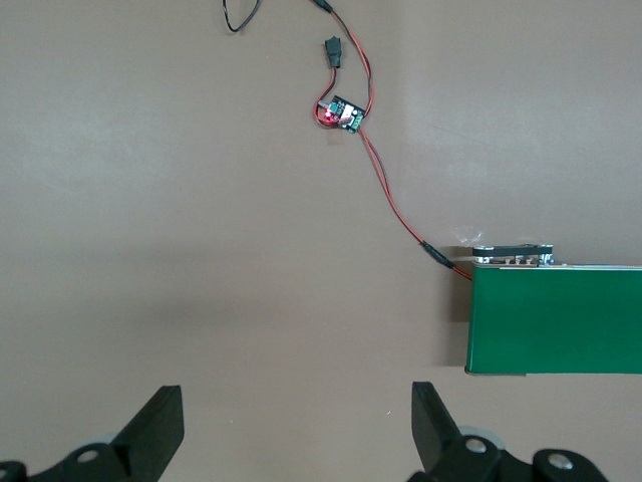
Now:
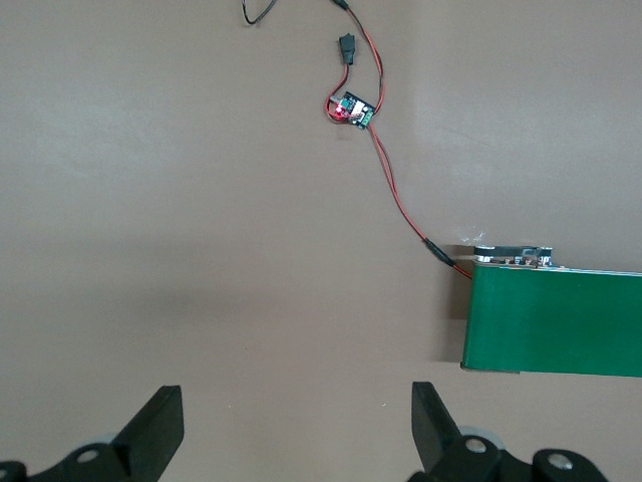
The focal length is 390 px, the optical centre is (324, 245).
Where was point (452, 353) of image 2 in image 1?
[456, 357]
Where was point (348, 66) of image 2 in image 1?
[335, 70]
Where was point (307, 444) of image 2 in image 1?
[312, 456]
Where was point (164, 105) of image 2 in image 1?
[150, 118]
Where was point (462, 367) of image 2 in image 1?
[467, 371]
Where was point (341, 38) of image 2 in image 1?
[327, 42]
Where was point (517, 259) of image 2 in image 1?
[517, 258]
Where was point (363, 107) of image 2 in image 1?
[353, 111]
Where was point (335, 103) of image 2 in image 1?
[324, 108]
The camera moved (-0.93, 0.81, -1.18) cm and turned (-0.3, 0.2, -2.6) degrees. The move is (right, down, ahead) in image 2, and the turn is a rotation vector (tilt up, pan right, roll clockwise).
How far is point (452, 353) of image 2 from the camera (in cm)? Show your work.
Match in image 1: (456, 357)
Lens distortion: small
Without the rotation = (456, 357) rotated by (0.3, -0.2, 2.6) degrees = (449, 360)
Parallax in y = 360 - 353 = 7 px, too small to triangulate
Estimated depth ≈ 61.8 cm
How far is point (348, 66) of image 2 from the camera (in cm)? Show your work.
Match in image 1: (335, 70)
Lens distortion: small
Without the rotation = (335, 70) rotated by (0.3, -0.2, 2.6) degrees = (342, 68)
Parallax in x = 342 - 348 = -6 px, too small to triangulate
Estimated depth ≈ 55.1 cm
